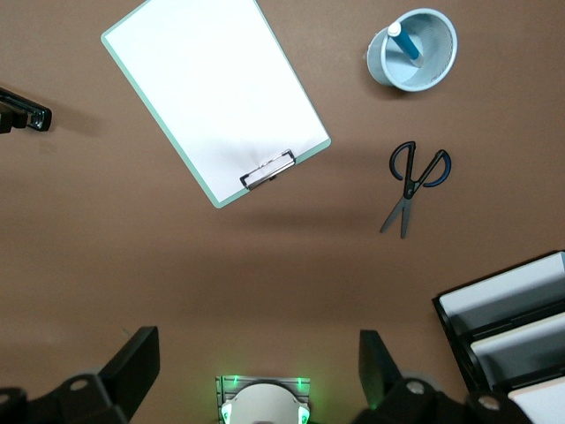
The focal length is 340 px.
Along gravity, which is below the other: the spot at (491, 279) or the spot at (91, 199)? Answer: The spot at (91, 199)
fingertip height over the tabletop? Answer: Around 41.3 cm
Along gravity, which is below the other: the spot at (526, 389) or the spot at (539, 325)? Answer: The spot at (539, 325)
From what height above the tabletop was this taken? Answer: Around 54.7 cm
